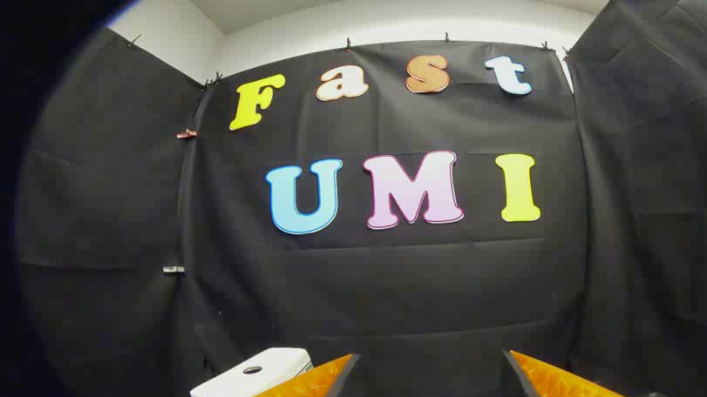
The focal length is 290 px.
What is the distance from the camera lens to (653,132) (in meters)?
0.589

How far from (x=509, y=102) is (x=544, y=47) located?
0.735m

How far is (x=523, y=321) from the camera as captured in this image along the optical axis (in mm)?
854

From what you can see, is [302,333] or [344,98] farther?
[344,98]

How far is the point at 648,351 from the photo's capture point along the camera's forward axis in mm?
410

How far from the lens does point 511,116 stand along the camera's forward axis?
3.953 ft

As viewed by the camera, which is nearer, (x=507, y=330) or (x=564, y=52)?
(x=507, y=330)

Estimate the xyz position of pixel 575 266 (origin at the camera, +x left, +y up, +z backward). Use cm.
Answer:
(-90.1, -30.2, -88.1)

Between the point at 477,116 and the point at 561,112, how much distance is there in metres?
0.474

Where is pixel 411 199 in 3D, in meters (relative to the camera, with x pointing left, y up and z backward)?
(-0.227, -0.004, -1.107)

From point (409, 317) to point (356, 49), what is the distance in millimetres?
1715

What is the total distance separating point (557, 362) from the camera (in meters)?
0.781

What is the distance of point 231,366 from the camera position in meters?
1.021

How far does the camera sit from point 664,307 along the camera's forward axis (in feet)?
1.381

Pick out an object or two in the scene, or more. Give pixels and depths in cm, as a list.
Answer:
- booth [425,299]: 95.0 cm
- white cistern [251,374]: 47.5 cm

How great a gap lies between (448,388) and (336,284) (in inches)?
25.99

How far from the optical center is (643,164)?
0.648m

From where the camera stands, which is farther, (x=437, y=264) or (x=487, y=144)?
(x=487, y=144)
